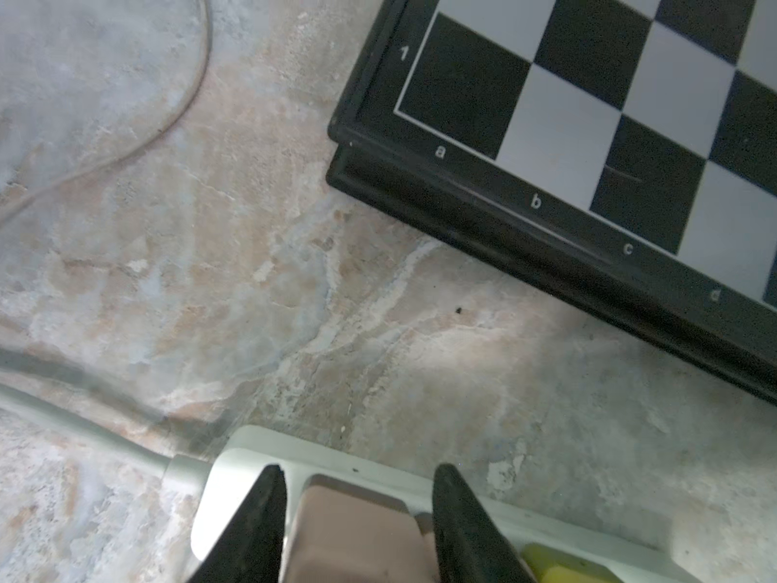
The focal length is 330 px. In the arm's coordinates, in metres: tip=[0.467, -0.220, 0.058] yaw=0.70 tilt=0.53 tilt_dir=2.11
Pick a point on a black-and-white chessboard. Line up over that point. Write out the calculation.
Black-and-white chessboard: at (648, 112)
Where the gripper would land: (346, 425)
Offset right in the image ≈ 0.111 m
Offset up in the image ≈ 0.116 m
Image right, in the arm's axes = (cos(yaw), sin(yaw)) = (cos(0.70), sin(0.70)) = (0.765, 0.644)
Image up, in the arm's axes = (-sin(yaw), cos(yaw)) = (-0.644, 0.765)
Move = offset right × image right + offset up × image up = 0.111 × (0.765, 0.644) + 0.116 × (-0.644, 0.765) = (0.010, 0.160) m
New position = tip + move = (0.467, -0.220) + (0.010, 0.160) = (0.477, -0.060) m
Distance to move = √(0.010² + 0.160²) = 0.160 m
Lined up before the move (within 0.02 m)? 0.160 ≥ 0.02, so no
